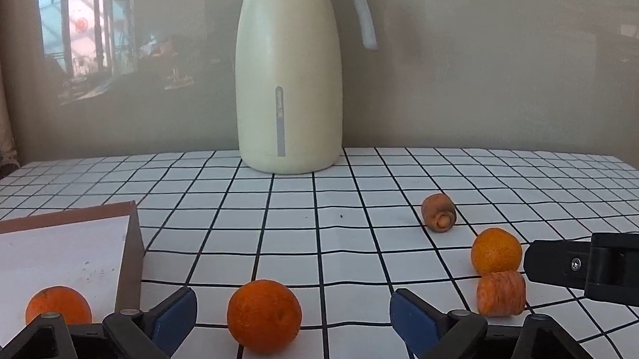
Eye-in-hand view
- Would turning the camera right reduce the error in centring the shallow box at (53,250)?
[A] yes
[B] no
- B
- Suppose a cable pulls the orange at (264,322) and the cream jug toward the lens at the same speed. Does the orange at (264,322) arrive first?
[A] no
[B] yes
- B
